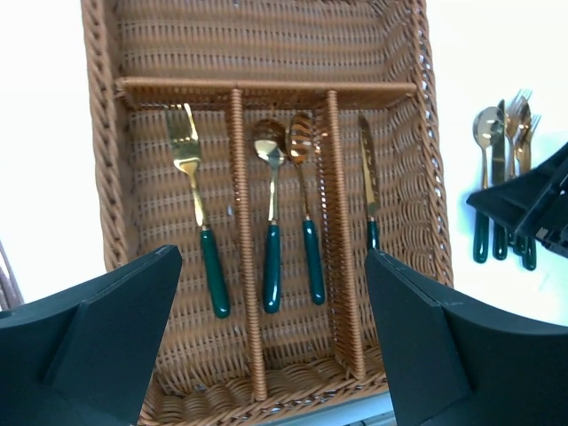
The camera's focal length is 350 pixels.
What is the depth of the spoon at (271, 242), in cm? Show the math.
True size ~ 18.2 cm
Edges: (268, 119), (274, 312)
Size in the image = sqrt((274 - 268)**2 + (312 - 119)**2) = 193 px
Distance = focal length * true size / size in the image = 350 * 18.2 / 193 = 33.0 cm
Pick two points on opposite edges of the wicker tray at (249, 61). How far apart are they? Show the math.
True size ~ 29.1 cm
Edges: (101, 218), (442, 187)
Size in the image = sqrt((442 - 101)**2 + (218 - 187)**2) = 342 px
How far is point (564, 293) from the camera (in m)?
0.453
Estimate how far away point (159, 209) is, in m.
0.306
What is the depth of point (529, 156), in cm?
43.2
